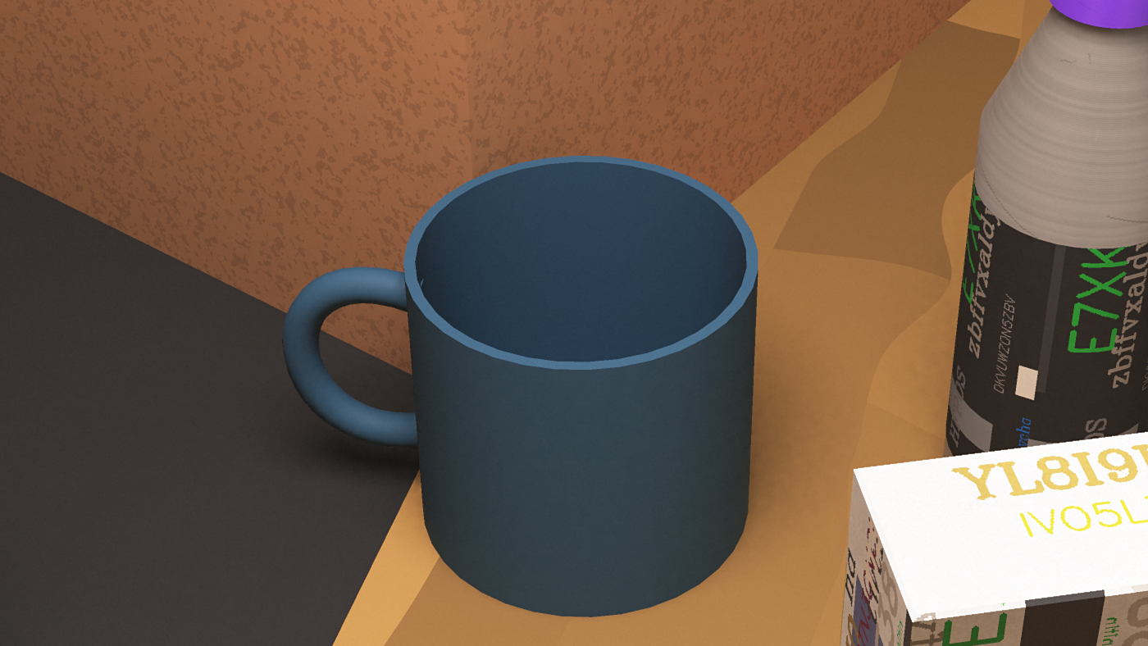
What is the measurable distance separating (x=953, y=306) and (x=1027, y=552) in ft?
1.106

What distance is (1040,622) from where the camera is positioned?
1.234 ft

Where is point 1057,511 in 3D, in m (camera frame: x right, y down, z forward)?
(0.082, 0.032, 0.389)

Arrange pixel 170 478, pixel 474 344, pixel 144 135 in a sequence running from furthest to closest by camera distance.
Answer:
pixel 144 135
pixel 170 478
pixel 474 344

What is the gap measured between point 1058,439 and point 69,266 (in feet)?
1.049

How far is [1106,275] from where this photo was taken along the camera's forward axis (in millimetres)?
573

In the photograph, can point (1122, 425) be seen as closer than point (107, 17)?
Yes

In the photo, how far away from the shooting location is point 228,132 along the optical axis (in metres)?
0.685

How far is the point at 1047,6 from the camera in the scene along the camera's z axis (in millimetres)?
851

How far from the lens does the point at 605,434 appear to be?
572 mm

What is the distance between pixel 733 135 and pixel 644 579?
7.40 inches

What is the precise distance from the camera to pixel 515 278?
2.122ft

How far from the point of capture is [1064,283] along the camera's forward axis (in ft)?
1.887

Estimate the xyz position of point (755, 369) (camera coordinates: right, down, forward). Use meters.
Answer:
(0.054, 0.014, 0.691)

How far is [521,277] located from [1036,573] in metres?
0.290

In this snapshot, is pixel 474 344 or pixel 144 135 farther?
pixel 144 135

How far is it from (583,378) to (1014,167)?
4.63 inches

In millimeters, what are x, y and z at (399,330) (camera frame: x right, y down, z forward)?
(-52, 2, 684)

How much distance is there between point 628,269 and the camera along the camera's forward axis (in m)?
0.648

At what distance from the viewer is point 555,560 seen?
60.0 centimetres

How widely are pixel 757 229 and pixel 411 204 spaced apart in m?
0.143

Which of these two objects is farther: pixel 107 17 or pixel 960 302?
pixel 107 17

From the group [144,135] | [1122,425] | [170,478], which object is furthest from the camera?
[144,135]
